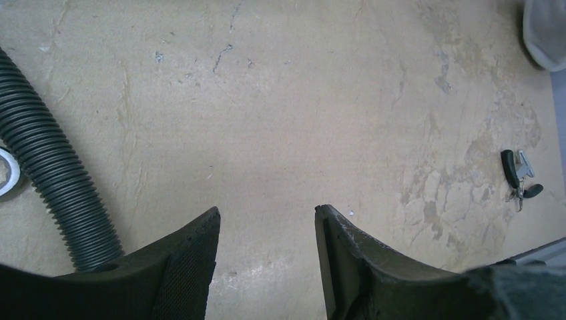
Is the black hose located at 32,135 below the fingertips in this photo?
no

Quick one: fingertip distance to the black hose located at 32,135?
approximately 5.2 in

